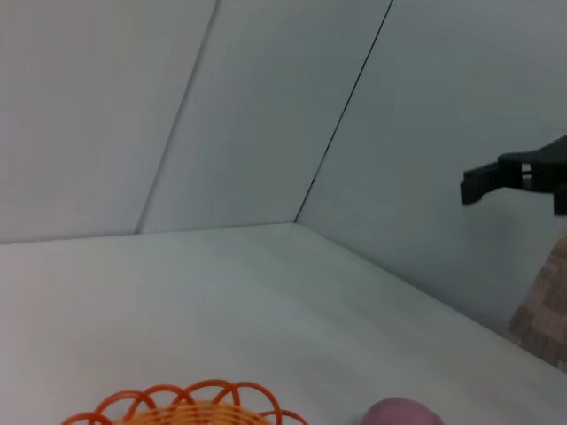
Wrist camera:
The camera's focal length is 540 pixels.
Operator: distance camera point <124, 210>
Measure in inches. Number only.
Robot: 24
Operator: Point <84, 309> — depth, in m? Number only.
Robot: 0.45
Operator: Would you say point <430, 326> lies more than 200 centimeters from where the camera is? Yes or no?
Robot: no
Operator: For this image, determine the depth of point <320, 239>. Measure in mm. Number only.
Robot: 941
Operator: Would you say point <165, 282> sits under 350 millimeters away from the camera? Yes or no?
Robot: no
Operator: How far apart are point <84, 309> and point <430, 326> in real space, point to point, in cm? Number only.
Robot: 47
